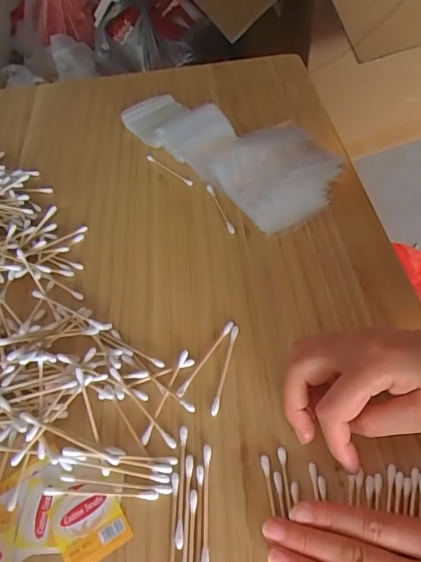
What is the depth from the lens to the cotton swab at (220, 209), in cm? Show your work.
Opposite edges: (207, 184), (234, 234)
Actual span parallel to the image plane ≈ 5.4 cm
Span in the image = √((234 - 207)² + (234 - 184)²) = 57 px
Focal length ≈ 440 px
Distance from the camera = focal length × actual span / span in the image = 440 × 5.4 / 57 = 41.7 cm
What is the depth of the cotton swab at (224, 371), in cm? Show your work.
Opposite edges: (236, 324), (213, 416)
Actual span parallel to the image plane ≈ 6.9 cm
Span in the image = √((236 - 213)² + (416 - 324)²) = 95 px
Distance from the camera = focal length × actual span / span in the image = 440 × 6.9 / 95 = 32.0 cm
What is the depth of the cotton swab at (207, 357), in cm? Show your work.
Opposite edges: (233, 321), (178, 396)
Actual span parallel to the image plane ≈ 6.9 cm
Span in the image = √((233 - 178)² + (396 - 321)²) = 93 px
Distance from the camera = focal length × actual span / span in the image = 440 × 6.9 / 93 = 32.6 cm
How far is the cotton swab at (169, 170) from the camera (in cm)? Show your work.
Opposite edges: (146, 156), (193, 185)
Actual span parallel to the image plane ≈ 5.8 cm
Span in the image = √((193 - 146)² + (185 - 156)²) = 55 px
Distance from the camera = focal length × actual span / span in the image = 440 × 5.8 / 55 = 46.4 cm
